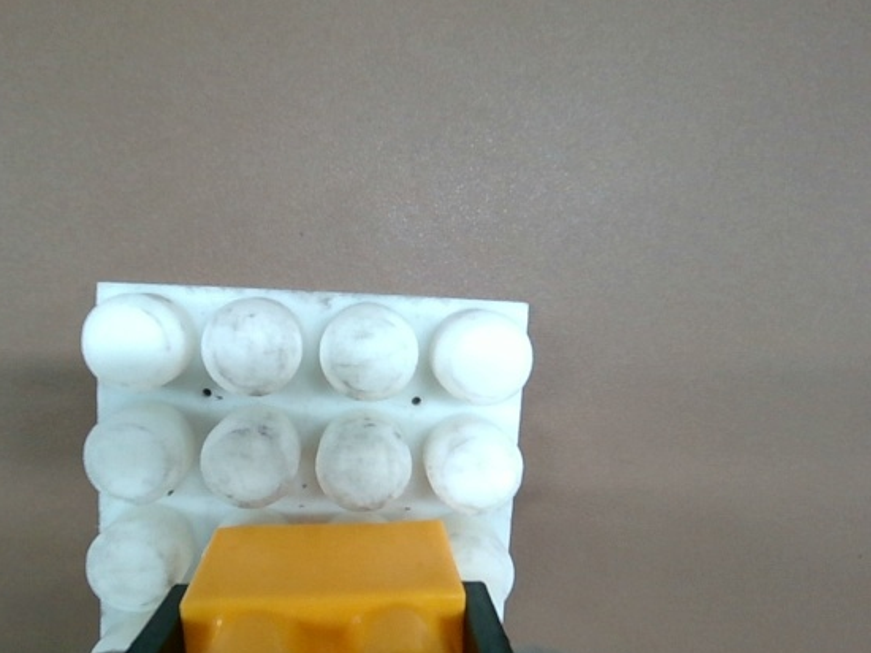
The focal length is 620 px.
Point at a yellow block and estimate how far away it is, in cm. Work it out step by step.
Location: (312, 622)
Endpoints: (186, 635), (461, 635)
Size in pixels = 461 - 186 = 275 px
True size: about 6.1 cm
Depth = focal length * true size / size in pixels = 620 * 6.1 / 275 = 13.8 cm
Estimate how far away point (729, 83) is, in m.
0.184
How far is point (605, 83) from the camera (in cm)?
18.3
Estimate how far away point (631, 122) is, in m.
0.185
